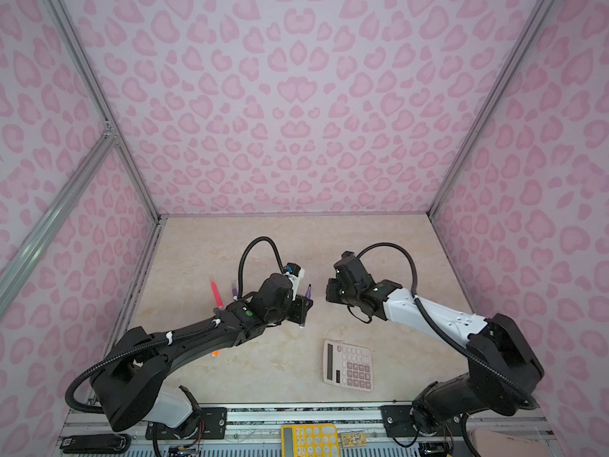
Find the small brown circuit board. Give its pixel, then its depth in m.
(348, 438), 0.715 m
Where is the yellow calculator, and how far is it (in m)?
(311, 438), 0.715 m
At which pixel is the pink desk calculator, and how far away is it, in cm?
(346, 365), 82.3 cm
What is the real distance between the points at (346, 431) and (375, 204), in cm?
84.6
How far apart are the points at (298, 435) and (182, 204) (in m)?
0.933
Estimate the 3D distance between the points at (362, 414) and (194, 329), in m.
0.540
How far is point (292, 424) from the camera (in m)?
0.757
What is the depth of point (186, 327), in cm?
51.9
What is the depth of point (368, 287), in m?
0.672
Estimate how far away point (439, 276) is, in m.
1.042
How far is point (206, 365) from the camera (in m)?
0.846
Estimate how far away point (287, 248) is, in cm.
112.6
